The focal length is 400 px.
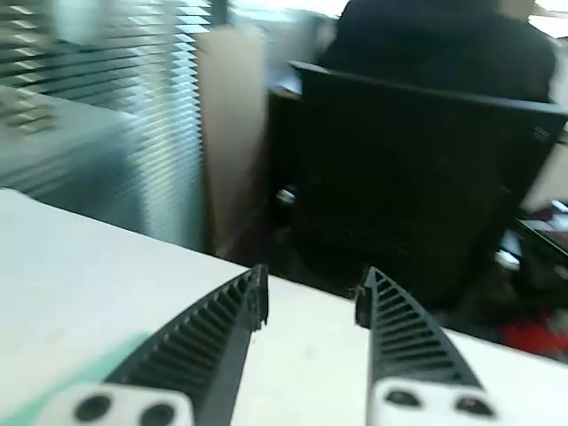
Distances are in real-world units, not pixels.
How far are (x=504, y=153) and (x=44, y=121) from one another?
814 mm

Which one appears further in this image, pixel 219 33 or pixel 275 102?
pixel 275 102

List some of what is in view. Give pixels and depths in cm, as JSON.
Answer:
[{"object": "dark office chair", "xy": [417, 169], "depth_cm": 69.6}]

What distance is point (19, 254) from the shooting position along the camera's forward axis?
0.542 metres

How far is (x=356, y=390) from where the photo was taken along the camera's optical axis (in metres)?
0.413

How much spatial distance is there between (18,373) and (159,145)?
72.5 cm

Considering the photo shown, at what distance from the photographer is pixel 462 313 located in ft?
2.671

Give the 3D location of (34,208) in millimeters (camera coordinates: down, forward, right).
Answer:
(-8, 634, -410)

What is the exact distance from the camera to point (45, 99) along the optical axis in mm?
740

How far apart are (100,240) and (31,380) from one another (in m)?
0.233

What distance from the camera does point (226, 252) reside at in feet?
4.185

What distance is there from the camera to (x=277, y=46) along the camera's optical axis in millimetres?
1372

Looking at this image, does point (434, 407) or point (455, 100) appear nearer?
point (434, 407)

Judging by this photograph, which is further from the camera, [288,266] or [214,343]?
[288,266]

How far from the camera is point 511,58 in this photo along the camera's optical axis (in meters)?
0.679

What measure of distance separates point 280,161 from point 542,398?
4.040 feet

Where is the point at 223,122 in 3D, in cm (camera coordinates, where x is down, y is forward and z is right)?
(-25.6, 112.3, -19.8)

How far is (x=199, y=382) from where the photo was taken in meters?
0.081
